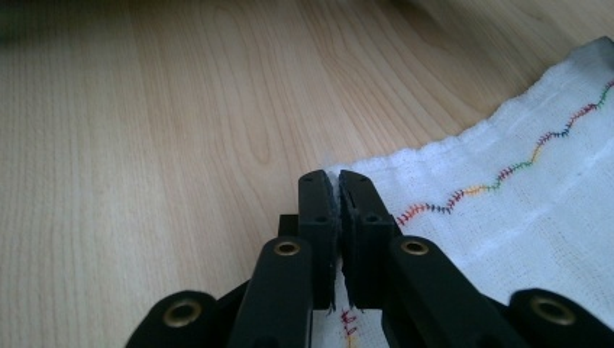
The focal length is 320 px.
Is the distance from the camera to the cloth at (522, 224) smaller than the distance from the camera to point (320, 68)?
yes
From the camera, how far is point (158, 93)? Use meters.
about 0.148 meters
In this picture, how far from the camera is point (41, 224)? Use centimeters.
about 11.4 centimeters
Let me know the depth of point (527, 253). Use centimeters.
about 12.0 centimeters
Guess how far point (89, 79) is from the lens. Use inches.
about 5.7 inches
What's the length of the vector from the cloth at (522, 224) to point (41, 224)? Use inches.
about 7.4 inches
